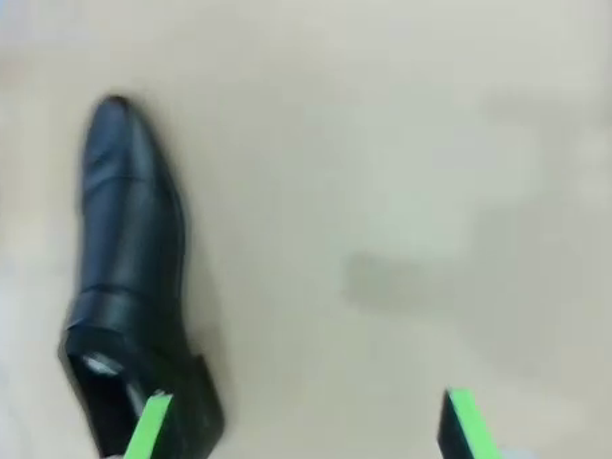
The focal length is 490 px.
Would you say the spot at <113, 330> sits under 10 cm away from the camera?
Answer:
no
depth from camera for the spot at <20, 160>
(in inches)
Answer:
15.1 in
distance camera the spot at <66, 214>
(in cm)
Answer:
37.2 cm
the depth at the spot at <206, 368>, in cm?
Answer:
34.0 cm
